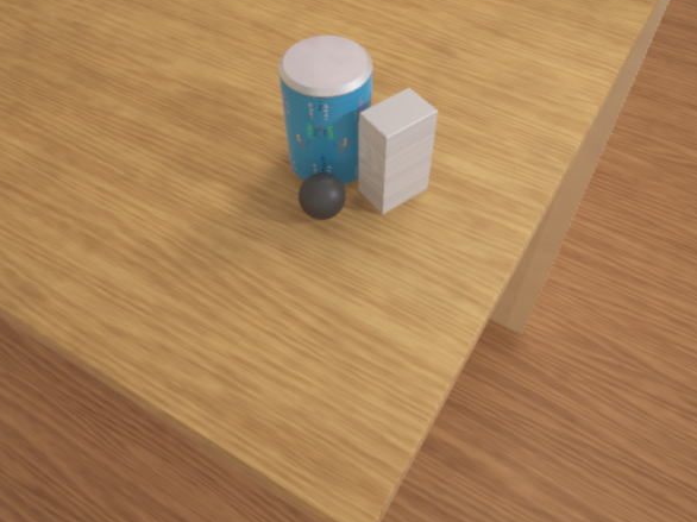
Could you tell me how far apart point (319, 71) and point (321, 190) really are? approx. 9.2 centimetres
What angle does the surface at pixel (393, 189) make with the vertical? approx. 0 deg
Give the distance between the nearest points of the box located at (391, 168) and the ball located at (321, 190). approx. 1.9 centimetres
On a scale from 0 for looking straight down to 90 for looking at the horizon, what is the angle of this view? approx. 35 deg
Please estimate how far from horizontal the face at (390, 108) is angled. approx. 0 deg
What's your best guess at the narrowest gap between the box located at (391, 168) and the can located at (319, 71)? approx. 0.9 centimetres
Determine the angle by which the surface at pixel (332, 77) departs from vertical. approx. 90 deg
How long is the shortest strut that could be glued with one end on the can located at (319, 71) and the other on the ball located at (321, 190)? approx. 0.5 centimetres
